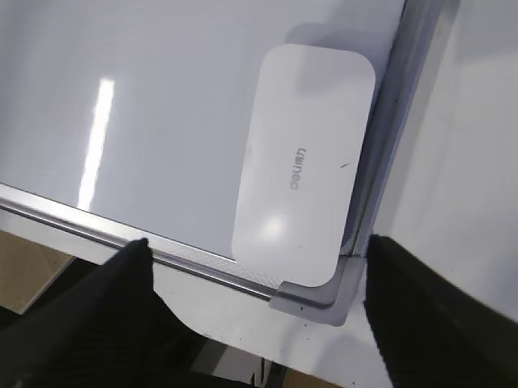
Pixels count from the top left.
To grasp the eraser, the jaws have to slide right.
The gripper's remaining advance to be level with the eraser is four inches.
